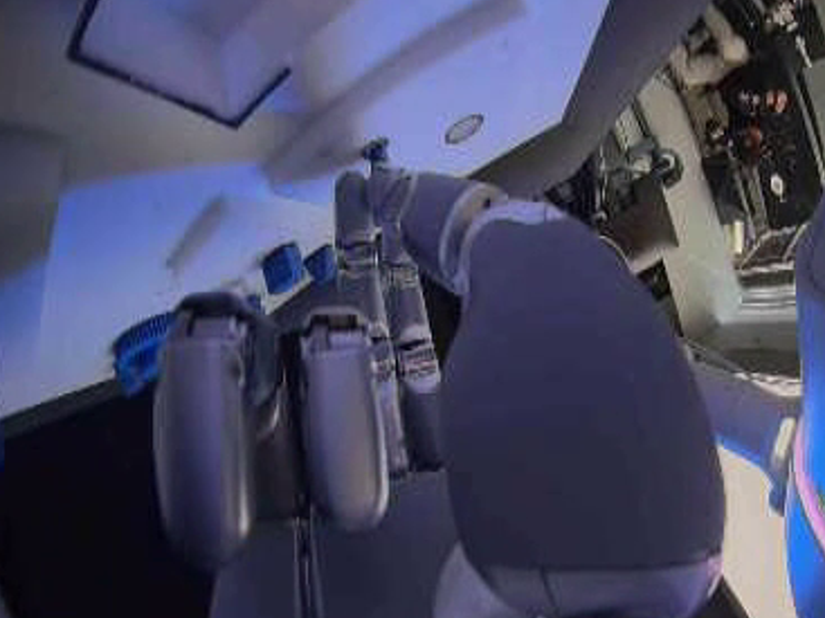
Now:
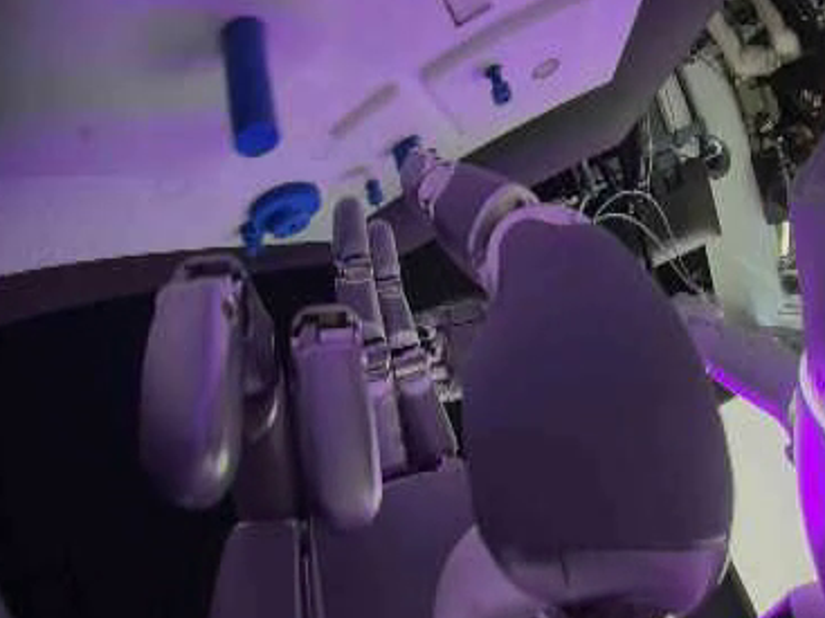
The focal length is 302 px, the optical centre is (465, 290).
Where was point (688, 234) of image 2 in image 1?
[646, 250]
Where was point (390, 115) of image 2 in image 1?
[242, 230]
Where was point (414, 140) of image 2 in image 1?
[293, 245]
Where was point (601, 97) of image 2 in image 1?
[550, 139]
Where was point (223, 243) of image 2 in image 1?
[108, 374]
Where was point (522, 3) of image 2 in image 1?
[403, 37]
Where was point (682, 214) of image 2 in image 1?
[638, 231]
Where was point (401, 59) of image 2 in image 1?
[218, 168]
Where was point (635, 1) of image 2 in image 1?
[594, 16]
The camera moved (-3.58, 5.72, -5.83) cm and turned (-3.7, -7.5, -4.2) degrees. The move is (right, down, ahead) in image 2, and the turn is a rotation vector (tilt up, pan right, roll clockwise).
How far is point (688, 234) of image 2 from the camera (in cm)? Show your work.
In image 1: (646, 250)
Lens distortion: too large to triangulate
Depth ≈ 125.3 cm
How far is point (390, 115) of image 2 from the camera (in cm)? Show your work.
In image 1: (242, 230)
Lens distortion: too large to triangulate
Depth ≈ 18.9 cm
